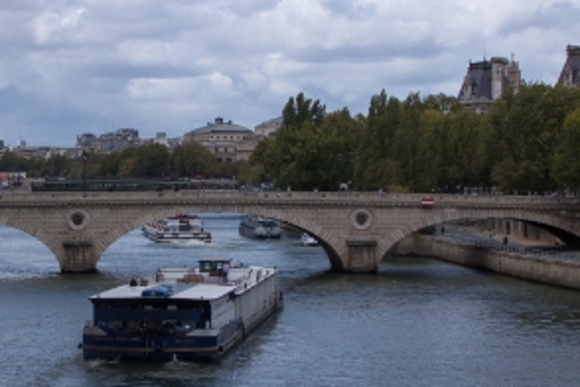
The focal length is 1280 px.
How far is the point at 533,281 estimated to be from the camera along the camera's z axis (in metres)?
74.8

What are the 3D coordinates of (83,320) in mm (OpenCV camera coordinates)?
(-8762, 5409, 54280)

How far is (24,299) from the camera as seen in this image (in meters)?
63.1

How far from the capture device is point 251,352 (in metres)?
47.7

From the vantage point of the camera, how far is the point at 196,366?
146ft

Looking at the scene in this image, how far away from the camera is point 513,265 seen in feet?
258

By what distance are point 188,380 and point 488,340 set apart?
13.7m

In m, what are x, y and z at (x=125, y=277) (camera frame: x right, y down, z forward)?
(-9.63, 4.90, 74.70)

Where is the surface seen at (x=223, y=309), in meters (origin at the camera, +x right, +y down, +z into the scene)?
(-2.44, 4.24, 47.22)

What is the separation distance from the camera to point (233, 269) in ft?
205

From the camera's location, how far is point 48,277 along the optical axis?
7492 centimetres

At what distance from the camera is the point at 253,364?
4495 cm

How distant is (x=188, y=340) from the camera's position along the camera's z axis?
44.7 meters
